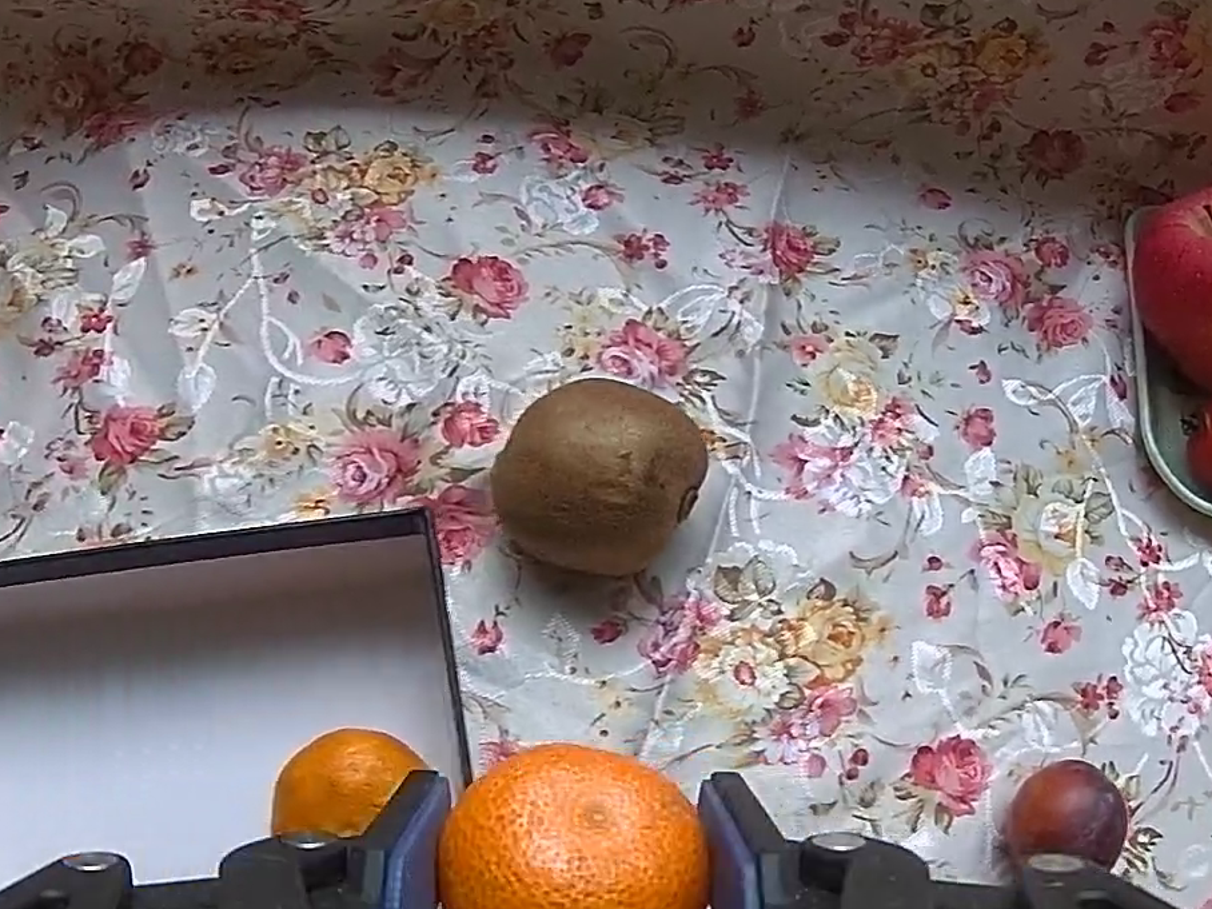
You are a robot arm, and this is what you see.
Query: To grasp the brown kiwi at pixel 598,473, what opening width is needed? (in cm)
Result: 5
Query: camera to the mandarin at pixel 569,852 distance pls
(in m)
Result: 0.12
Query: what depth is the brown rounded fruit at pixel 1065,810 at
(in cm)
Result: 23
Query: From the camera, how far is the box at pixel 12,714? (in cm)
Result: 24
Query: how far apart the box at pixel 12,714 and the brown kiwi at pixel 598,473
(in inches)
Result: 7
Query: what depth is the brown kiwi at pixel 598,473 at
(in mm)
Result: 242
